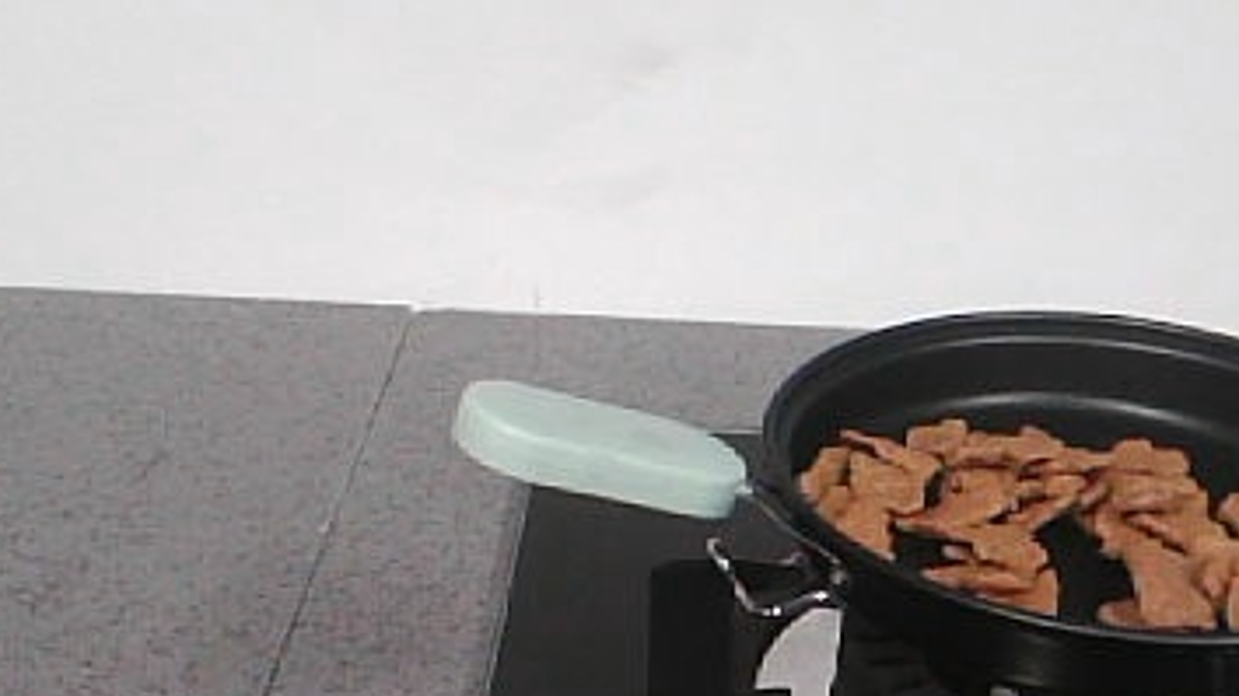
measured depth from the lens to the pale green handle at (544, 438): 34.7 cm
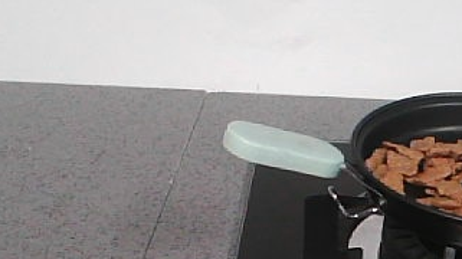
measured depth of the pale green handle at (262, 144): 34.7 cm
